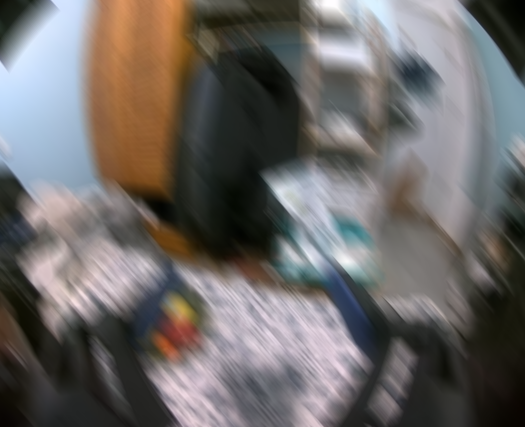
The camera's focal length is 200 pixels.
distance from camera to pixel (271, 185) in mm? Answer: Around 620 mm.
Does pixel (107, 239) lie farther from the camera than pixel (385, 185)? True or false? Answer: false
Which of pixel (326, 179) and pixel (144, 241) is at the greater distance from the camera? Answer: Pixel (144, 241) is deeper.
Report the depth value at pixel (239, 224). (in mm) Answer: 825 mm or so.
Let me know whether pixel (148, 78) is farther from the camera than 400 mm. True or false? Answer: true
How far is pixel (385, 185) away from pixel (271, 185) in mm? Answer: My estimate is 1342 mm.
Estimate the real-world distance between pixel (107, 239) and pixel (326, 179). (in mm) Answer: My estimate is 925 mm.
